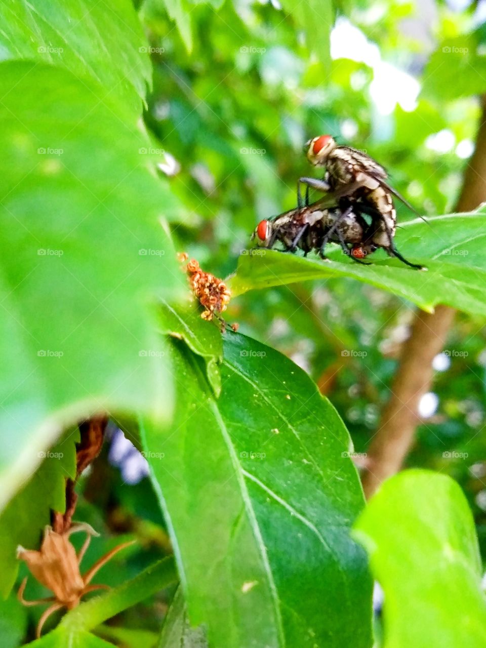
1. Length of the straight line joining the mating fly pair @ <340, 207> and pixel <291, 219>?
0.4cm
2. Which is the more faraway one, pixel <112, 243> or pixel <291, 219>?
pixel <291, 219>
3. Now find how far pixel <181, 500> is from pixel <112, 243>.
1.6cm
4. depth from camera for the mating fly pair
6.6cm
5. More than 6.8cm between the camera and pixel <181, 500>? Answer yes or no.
no
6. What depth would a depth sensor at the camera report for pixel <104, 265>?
3.7cm
